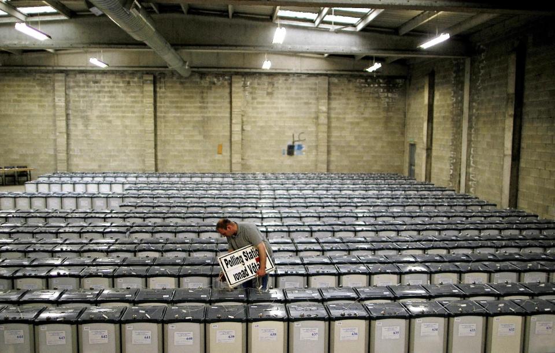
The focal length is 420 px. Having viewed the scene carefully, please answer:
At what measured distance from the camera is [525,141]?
15.0m

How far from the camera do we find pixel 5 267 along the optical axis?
23.2ft

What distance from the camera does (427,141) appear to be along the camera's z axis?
2208 cm

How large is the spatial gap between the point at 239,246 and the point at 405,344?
2.55m

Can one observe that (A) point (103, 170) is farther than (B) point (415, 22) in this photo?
Yes

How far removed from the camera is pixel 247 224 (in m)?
6.11

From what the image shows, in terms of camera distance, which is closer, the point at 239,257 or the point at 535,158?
the point at 239,257

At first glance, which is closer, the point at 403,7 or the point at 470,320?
the point at 470,320

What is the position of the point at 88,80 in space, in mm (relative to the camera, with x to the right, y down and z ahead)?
(-10710, -5461, 24031)

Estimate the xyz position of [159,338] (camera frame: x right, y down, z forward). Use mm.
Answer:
(-1295, 1779, 4652)

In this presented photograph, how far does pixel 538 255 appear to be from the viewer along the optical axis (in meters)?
8.03

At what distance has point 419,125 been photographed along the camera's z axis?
2322cm

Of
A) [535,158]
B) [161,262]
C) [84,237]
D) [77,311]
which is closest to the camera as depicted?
[77,311]

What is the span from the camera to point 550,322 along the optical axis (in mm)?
4887

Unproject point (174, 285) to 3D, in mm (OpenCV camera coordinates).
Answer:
(-1590, 1693, 6582)

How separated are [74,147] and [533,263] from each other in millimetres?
23559

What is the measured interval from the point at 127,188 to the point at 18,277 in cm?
1003

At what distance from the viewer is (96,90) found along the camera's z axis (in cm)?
2408

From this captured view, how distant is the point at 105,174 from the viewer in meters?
19.0

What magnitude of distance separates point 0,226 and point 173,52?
9267 millimetres

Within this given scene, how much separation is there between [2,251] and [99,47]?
10.9m

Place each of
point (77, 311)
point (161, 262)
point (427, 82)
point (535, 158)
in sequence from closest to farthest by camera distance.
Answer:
point (77, 311) < point (161, 262) < point (535, 158) < point (427, 82)

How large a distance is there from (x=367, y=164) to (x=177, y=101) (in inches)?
460
